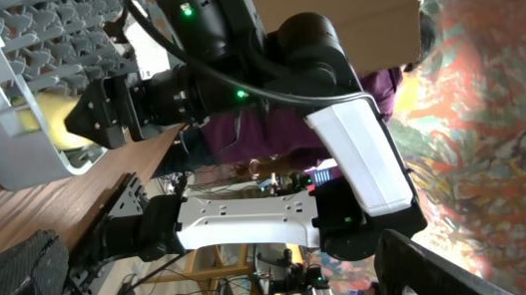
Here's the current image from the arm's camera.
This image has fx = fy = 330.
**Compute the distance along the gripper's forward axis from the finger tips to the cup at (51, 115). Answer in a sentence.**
Only counting the approach direction, the cup at (51, 115) is forward of the fingertip plane by 283 millimetres.

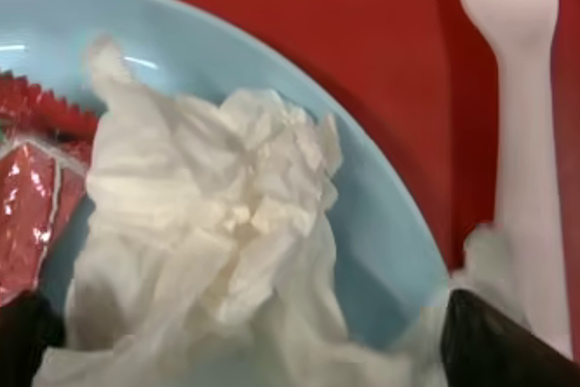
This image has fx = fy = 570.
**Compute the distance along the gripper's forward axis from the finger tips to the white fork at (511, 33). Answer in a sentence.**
Only counting the approach direction, the white fork at (511, 33) is forward of the fingertip plane by 65 millimetres.

